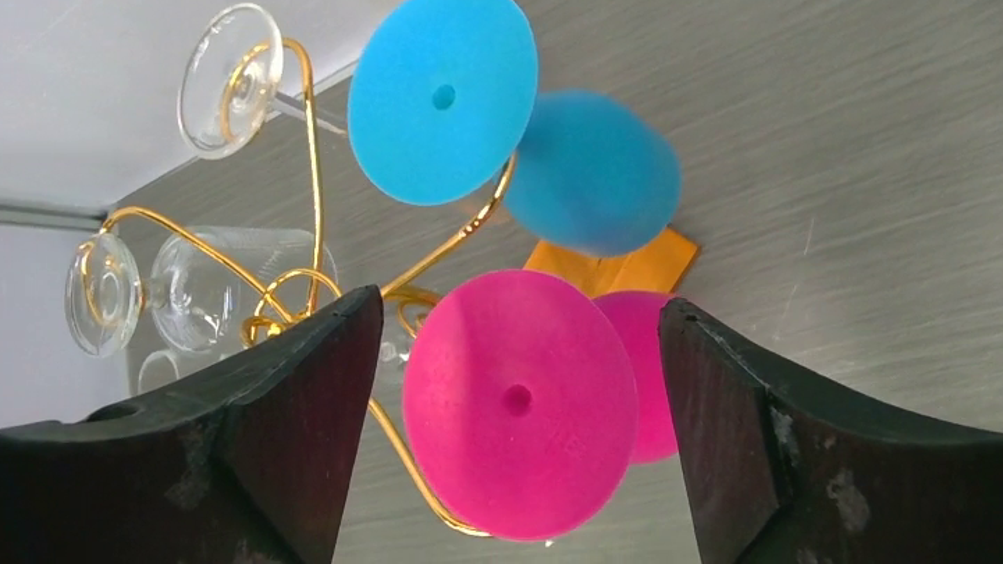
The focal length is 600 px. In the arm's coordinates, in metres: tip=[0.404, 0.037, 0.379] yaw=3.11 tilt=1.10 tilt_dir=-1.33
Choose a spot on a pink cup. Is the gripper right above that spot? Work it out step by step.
Pink cup: at (519, 389)
Where the gripper would land: (558, 302)
Gap right in the picture ≈ -0.012 m
Gap up in the picture ≈ -0.024 m
Picture right, in the arm's axes = (cos(yaw), sin(yaw)) = (cos(3.11), sin(3.11)) = (-1.000, 0.032)
Picture up, in the arm's axes = (-sin(yaw), cos(yaw)) = (-0.032, -1.000)
Move = gap right × picture right + gap up × picture up = -0.012 × (-1.000, 0.032) + (-0.024) × (-0.032, -1.000) = (0.013, 0.024) m
Goal = tip + move = (0.404, 0.037) + (0.013, 0.024) = (0.417, 0.061) m
Length of the move = √(0.013² + 0.024²) = 0.027 m
Lined up (within 0.02 m)? 0.027 ≥ 0.02, so no
